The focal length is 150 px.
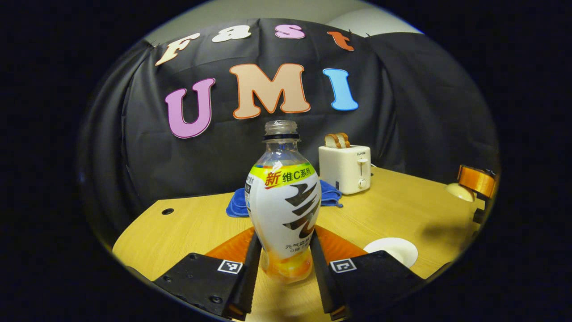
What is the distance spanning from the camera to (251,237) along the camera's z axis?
10.6 cm

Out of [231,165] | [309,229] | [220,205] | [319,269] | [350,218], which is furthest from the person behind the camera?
[231,165]

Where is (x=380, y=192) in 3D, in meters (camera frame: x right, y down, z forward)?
(0.301, 0.103, 0.368)

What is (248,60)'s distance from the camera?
0.49 metres

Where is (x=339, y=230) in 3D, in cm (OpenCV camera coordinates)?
(10.8, 15.1, 24.1)

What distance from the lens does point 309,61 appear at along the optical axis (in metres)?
0.56

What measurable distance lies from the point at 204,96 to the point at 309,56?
1.927 feet

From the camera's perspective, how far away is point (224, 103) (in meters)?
0.51

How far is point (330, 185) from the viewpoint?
42.5cm

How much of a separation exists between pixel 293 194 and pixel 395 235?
0.843ft

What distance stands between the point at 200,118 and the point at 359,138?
75.4 centimetres

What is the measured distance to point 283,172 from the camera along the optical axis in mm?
84

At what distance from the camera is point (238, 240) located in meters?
0.10

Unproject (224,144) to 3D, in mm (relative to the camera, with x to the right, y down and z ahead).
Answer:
(-246, -90, 540)

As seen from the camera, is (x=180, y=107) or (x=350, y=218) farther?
(x=180, y=107)

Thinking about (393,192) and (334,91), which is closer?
(393,192)

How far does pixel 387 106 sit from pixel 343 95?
0.31 meters

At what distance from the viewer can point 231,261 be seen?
6.4 centimetres

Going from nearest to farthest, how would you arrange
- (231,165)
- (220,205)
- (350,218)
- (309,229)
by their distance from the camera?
(309,229)
(350,218)
(220,205)
(231,165)

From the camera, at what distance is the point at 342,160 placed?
0.38 meters

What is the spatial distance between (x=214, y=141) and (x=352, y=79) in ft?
2.63

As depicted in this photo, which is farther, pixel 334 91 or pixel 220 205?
pixel 334 91

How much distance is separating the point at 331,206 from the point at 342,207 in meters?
0.03
